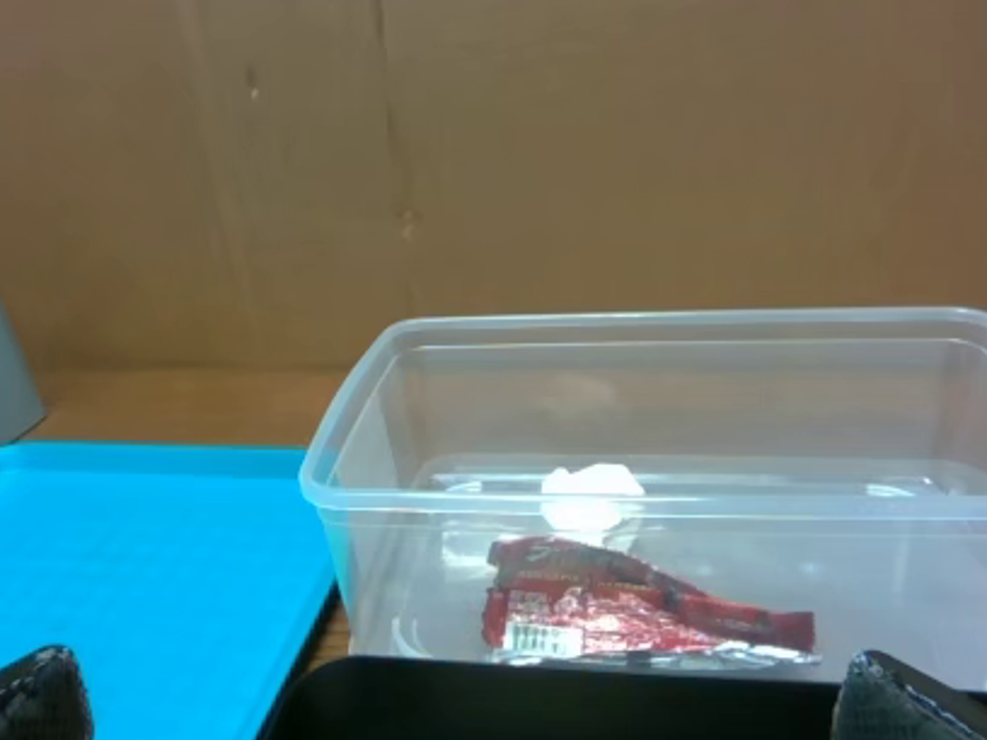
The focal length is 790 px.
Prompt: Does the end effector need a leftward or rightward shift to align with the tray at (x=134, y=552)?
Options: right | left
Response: left

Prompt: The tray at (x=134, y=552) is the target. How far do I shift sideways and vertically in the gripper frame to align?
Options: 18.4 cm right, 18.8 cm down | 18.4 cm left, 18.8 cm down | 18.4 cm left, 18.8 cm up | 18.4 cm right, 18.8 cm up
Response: 18.4 cm left, 18.8 cm down

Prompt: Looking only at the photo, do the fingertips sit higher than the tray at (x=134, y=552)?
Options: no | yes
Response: no

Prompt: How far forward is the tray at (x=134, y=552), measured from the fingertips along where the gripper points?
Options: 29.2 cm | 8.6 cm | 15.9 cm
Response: 29.2 cm

